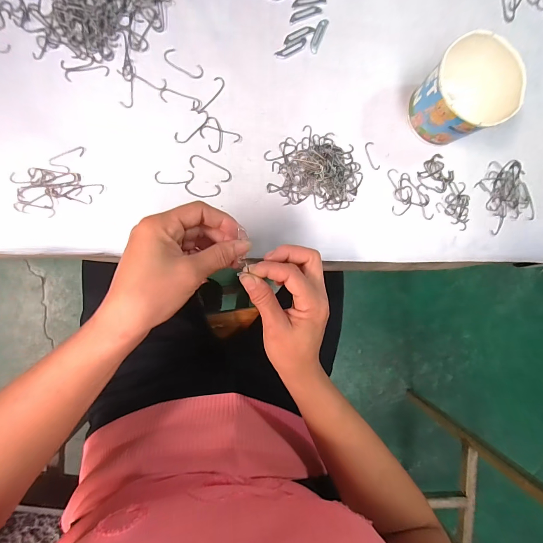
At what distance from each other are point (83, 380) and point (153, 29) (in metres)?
0.362

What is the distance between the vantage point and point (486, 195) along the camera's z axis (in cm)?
38.2

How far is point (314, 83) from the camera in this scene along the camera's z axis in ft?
1.158

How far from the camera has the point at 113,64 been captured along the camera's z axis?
1.074 feet

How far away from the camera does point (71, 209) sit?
32.5cm

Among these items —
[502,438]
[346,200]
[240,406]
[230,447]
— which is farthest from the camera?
[502,438]

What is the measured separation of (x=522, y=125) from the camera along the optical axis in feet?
1.256

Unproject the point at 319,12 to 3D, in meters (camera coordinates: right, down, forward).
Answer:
(0.056, -0.301, 0.350)

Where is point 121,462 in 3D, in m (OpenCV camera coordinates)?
(-0.148, 0.188, 0.297)

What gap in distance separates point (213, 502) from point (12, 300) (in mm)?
1162

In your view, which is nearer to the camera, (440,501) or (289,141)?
(289,141)

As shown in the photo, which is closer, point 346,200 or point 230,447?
point 230,447

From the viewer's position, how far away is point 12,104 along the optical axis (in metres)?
0.314

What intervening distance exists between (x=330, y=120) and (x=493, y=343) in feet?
4.352

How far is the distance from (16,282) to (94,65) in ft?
3.216

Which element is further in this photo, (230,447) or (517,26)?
(517,26)

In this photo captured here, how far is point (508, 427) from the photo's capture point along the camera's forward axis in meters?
1.183

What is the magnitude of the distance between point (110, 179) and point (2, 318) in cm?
104.5

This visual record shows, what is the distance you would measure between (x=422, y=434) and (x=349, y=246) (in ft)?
3.818

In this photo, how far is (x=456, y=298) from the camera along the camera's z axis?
1.202m

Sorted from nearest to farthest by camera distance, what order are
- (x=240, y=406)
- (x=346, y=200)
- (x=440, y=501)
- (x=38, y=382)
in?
(x=38, y=382)
(x=240, y=406)
(x=346, y=200)
(x=440, y=501)

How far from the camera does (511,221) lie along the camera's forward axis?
0.385 meters

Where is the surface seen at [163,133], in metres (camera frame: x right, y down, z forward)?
(-0.121, -0.154, 0.336)
